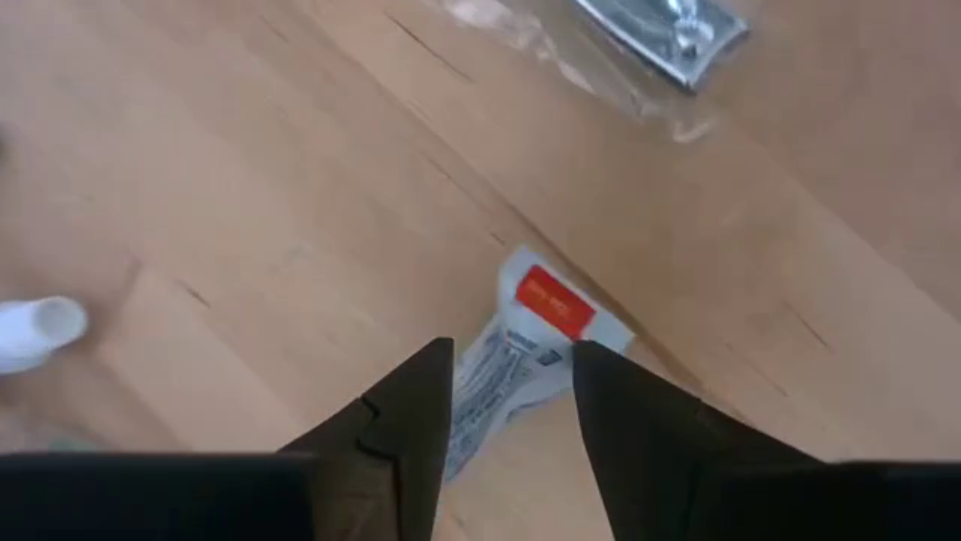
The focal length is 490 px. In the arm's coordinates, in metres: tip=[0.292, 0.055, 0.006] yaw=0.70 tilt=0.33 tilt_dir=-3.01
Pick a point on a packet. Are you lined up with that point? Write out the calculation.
Packet: at (512, 370)
Going straight down, the gripper lands at: (525, 354)
Offset right in the picture ≈ -0.003 m
Offset up in the picture ≈ -0.004 m
Picture right, in the arm's axes = (cos(yaw), sin(yaw)) = (cos(0.70), sin(0.70)) = (0.765, 0.644)
Picture up, in the arm's axes = (-sin(yaw), cos(yaw)) = (-0.644, 0.765)
Move = offset right × picture right + offset up × picture up = -0.003 × (0.765, 0.644) + (-0.004) × (-0.644, 0.765) = (0.000, -0.005) m
New position = tip + move = (0.292, 0.055) + (0.000, -0.005) = (0.292, 0.050) m
Distance to move = √(0.000² + (-0.005)²) = 0.005 m
Lined up (within 0.02 m)? 0.005 < 0.02, so yes
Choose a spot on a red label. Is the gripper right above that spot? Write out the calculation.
Red label: at (551, 301)
Going straight down, the gripper lands at: (525, 354)
Offset right in the picture ≈ 0.004 m
Offset up in the picture ≈ 0.011 m
Picture right, in the arm's axes = (cos(yaw), sin(yaw)) = (cos(0.70), sin(0.70)) = (0.765, 0.644)
Picture up, in the arm's axes = (-sin(yaw), cos(yaw)) = (-0.644, 0.765)
Move = offset right × picture right + offset up × picture up = 0.004 × (0.765, 0.644) + 0.011 × (-0.644, 0.765) = (-0.004, 0.011) m
New position = tip + move = (0.292, 0.055) + (-0.004, 0.011) = (0.288, 0.066) m
Distance to move = √((-0.004)² + 0.011²) = 0.012 m
Lined up (within 0.02 m)? 0.012 < 0.02, so yes
